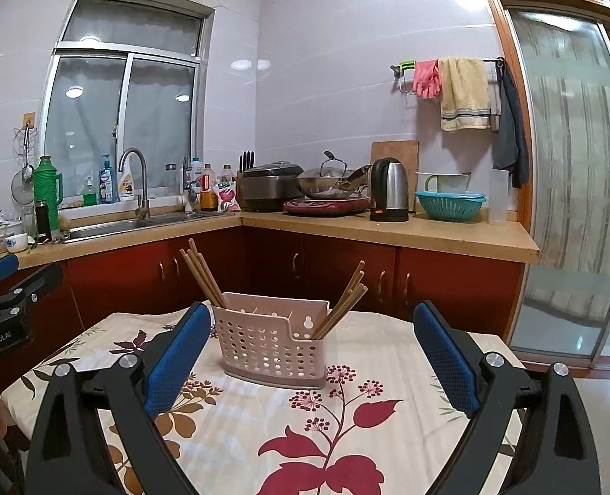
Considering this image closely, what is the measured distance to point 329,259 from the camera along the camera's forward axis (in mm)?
912

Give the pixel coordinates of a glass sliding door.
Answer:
(572, 170)

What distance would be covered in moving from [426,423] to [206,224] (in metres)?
1.006

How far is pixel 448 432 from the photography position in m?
0.272

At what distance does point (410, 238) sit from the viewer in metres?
0.704

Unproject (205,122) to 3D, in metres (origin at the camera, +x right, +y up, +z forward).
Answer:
(-0.656, 0.802, 1.516)

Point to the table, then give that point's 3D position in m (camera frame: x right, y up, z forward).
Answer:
(398, 385), at (0.158, -0.241, 0.395)

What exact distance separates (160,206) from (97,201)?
0.389 m

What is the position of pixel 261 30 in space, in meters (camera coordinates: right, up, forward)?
(-0.373, 1.744, 1.606)

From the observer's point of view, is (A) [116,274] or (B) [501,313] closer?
(B) [501,313]

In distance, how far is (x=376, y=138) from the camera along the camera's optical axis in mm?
1271

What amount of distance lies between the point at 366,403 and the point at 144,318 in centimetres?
58.6

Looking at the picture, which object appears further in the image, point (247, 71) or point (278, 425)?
point (247, 71)

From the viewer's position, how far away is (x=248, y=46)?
1598 mm

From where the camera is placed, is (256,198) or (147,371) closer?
(147,371)

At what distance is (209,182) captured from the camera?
1.415m

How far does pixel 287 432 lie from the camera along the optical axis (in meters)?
0.314

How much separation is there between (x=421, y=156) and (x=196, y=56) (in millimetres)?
1687

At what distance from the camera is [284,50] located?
151.3 cm
